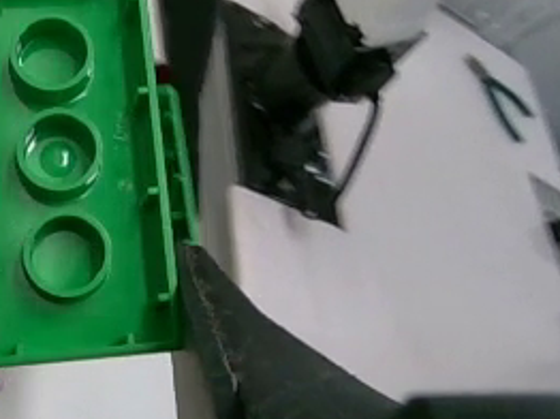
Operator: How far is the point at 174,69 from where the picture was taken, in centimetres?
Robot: roughly 21 cm
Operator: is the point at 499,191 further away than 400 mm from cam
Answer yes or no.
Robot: yes
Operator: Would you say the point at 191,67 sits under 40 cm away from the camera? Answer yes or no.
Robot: yes
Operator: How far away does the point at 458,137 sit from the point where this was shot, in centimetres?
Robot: roughly 98 cm
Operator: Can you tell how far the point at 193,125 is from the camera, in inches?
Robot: roughly 9 in
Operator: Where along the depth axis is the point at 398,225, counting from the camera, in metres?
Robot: roughly 0.80 m
